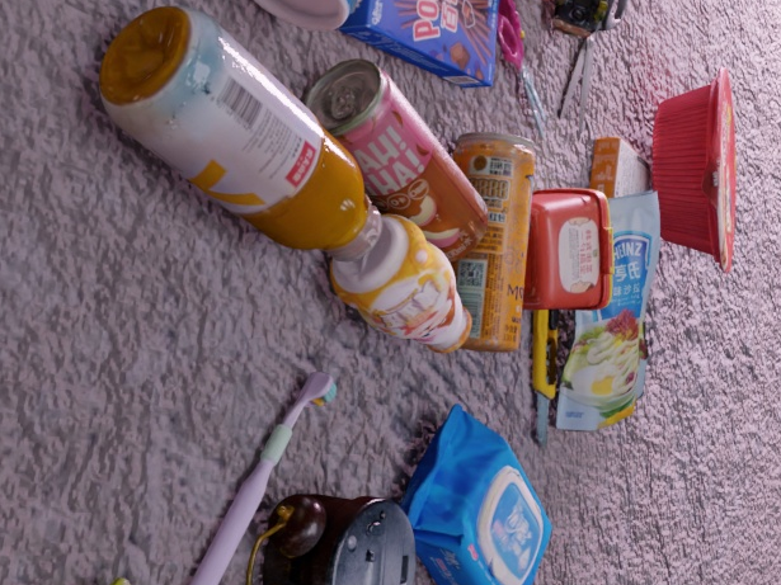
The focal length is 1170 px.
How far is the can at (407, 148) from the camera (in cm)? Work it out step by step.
Endpoints: (329, 68), (467, 250)
Physical size ≈ 14.1 cm
Apparent size = √((467 − 329)² + (250 − 68)²) = 228 px
Distance from the camera = focal length × physical size ÷ apparent size = 1170 × 14.1 ÷ 228 = 72.4 cm
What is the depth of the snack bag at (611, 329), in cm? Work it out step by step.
Endpoints: (634, 195), (594, 429)
Physical size ≈ 19.3 cm
Apparent size = √((634 − 594)² + (429 − 195)²) = 237 px
Distance from the camera = focal length × physical size ÷ apparent size = 1170 × 19.3 ÷ 237 = 95.3 cm
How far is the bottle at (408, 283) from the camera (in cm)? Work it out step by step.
Endpoints: (367, 250), (460, 347)
Physical size ≈ 8.3 cm
Apparent size = √((460 − 367)² + (347 − 250)²) = 134 px
Distance from the camera = focal length × physical size ÷ apparent size = 1170 × 8.3 ÷ 134 = 72.5 cm
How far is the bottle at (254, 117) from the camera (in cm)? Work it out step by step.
Endpoints: (126, 24), (372, 244)
Physical size ≈ 17.1 cm
Apparent size = √((372 − 126)² + (244 − 24)²) = 330 px
Distance from the camera = focal length × physical size ÷ apparent size = 1170 × 17.1 ÷ 330 = 60.6 cm
